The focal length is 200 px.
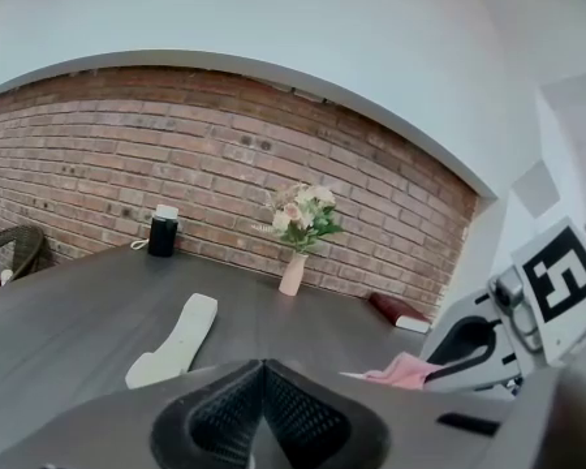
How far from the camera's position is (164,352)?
174 mm

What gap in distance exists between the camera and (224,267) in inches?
24.71

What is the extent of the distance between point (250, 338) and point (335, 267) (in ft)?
1.713

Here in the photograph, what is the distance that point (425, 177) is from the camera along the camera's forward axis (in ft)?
2.643

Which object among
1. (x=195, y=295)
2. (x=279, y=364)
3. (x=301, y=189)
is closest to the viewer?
(x=279, y=364)

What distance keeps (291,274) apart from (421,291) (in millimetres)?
711

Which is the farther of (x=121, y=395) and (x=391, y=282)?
(x=391, y=282)

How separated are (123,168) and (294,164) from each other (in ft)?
2.149

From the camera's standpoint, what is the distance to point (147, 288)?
32.6cm

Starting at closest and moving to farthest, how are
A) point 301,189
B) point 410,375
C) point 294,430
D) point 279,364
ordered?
point 294,430, point 279,364, point 410,375, point 301,189

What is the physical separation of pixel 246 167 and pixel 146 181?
38.0 cm

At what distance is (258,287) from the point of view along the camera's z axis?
1.832ft

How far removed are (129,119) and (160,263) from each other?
60.8cm

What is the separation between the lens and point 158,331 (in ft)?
0.742

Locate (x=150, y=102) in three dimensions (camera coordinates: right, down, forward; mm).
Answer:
(-517, -533, 569)

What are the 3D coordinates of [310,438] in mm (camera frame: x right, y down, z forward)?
(11, 84, 57)

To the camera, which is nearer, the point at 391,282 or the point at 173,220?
the point at 173,220

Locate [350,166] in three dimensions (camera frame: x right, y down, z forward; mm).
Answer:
(221, -260, 737)

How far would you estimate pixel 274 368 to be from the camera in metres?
0.088

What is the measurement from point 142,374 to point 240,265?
1.910ft

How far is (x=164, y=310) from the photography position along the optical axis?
28.3 centimetres

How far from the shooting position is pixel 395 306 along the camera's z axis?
0.662 m

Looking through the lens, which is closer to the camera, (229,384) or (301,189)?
(229,384)
